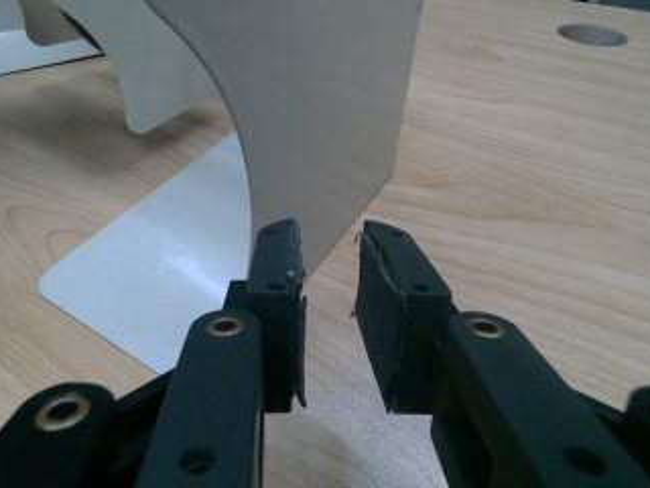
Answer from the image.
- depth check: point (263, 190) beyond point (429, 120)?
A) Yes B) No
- B)
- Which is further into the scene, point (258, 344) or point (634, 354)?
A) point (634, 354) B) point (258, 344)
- A)
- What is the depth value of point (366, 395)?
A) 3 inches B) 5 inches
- B)
